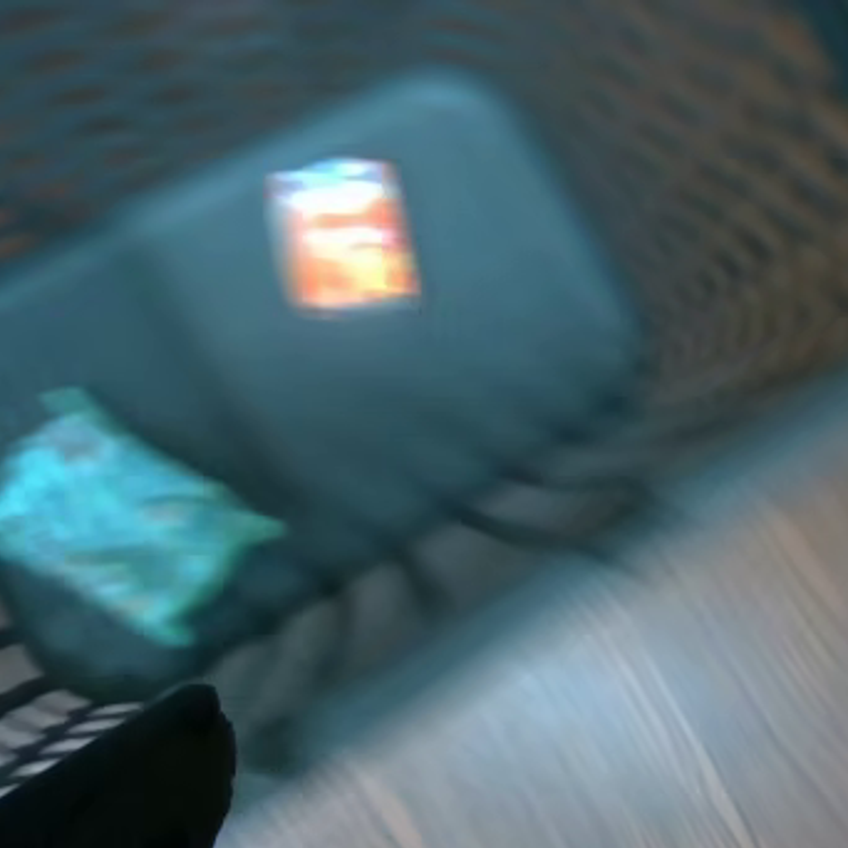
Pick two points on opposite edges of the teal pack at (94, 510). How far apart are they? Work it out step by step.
True size ≈ 12.8 cm
Edges: (10, 454), (216, 592)
Apparent size = sqrt((216 - 10)^2 + (592 - 454)^2) = 248 px
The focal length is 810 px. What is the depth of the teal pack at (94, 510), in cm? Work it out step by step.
Distance from the camera = focal length * true size / apparent size = 810 * 12.8 / 248 = 41.8 cm
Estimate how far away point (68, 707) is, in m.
0.373
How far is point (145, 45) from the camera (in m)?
0.337
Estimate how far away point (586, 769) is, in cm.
46.2
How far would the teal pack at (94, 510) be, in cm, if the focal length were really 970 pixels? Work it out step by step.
Distance from the camera = focal length * true size / apparent size = 970 * 12.8 / 248 = 50.1 cm
